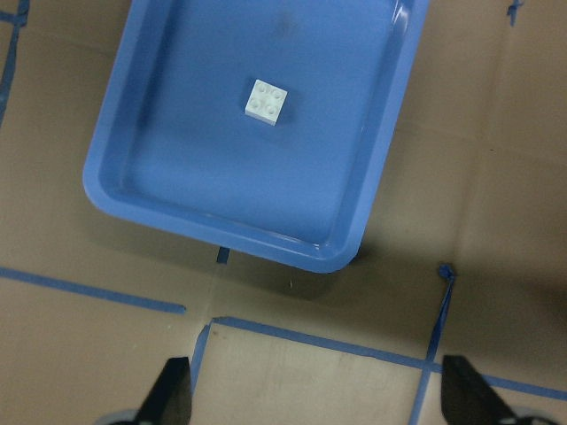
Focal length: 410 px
how far is the blue tray located at (180, 164) off the gripper line vertically in the hand cam
(in cm) A rough figure will do. Positive means up.
=> +8
How far must I translate sideways so my jaws align with the blue tray located at (180, 164), in cm? A rough figure will do. Positive means right.
=> -12
remaining end effector advance to the blue tray located at (180, 164), in cm? A rough figure will do.
=> 26
